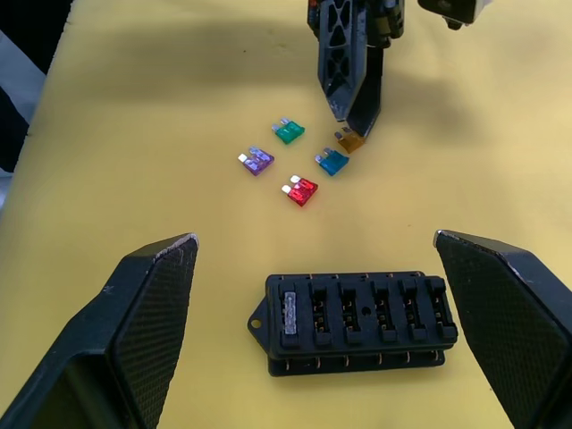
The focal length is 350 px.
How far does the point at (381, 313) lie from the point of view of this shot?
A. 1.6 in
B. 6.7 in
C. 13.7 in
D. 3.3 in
B
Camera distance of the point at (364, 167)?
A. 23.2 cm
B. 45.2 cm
A
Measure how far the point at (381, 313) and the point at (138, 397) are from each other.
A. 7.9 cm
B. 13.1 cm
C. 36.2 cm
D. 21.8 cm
B
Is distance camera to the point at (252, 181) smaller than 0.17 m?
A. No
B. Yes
A
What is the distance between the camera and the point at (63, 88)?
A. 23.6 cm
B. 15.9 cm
A
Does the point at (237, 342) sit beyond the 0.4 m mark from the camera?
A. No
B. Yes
A
